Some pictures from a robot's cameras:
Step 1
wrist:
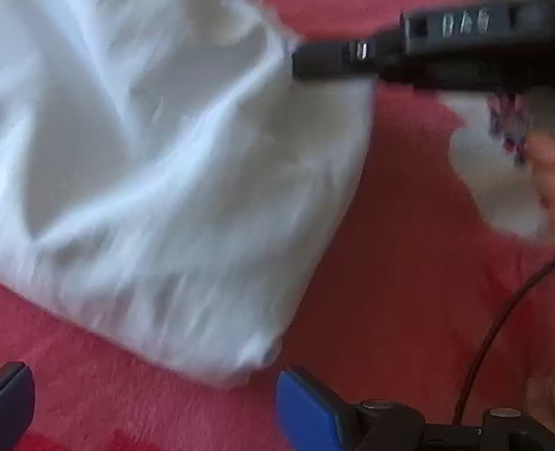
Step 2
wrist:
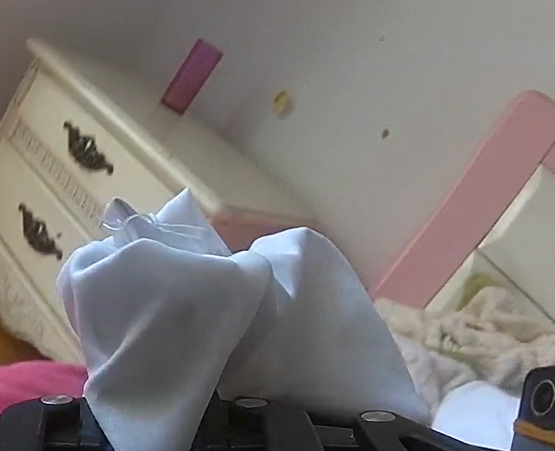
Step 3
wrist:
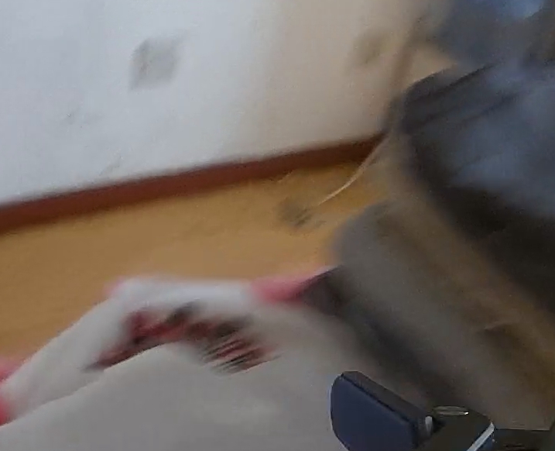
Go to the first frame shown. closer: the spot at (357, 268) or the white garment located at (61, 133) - The white garment located at (61, 133).
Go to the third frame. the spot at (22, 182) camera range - 99.5 centimetres.
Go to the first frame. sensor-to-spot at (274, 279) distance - 21.2 centimetres.
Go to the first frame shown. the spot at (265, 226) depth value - 21.5 centimetres.
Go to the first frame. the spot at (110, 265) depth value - 19.3 centimetres.
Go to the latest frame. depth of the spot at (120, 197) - 112.4 centimetres.
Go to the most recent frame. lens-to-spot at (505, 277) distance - 24.4 centimetres.
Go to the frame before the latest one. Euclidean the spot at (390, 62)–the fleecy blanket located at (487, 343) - 61.9 centimetres.
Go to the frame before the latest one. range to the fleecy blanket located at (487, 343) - 82.7 centimetres.
